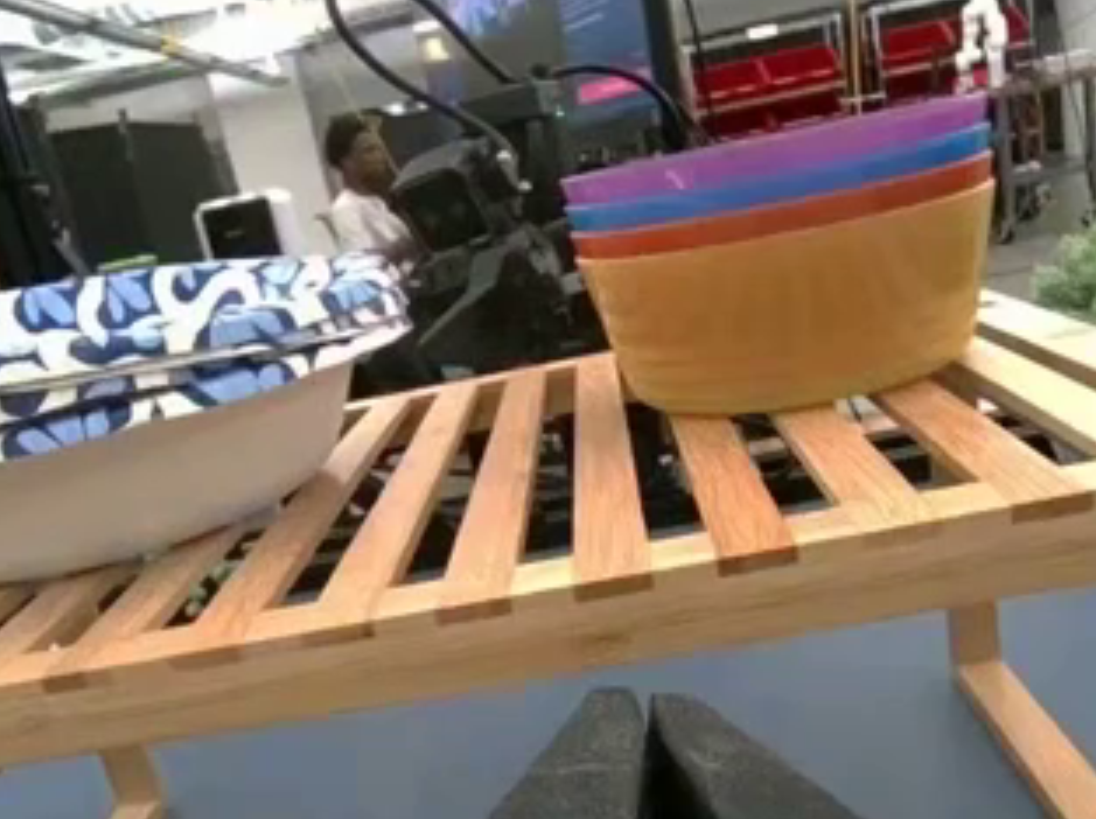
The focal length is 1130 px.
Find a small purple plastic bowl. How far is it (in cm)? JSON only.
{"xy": [926, 120], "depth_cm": 26.9}
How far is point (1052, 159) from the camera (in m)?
4.756
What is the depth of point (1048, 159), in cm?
474.7
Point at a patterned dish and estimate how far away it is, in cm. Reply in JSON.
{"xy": [29, 341], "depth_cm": 25.3}
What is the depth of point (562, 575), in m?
0.215
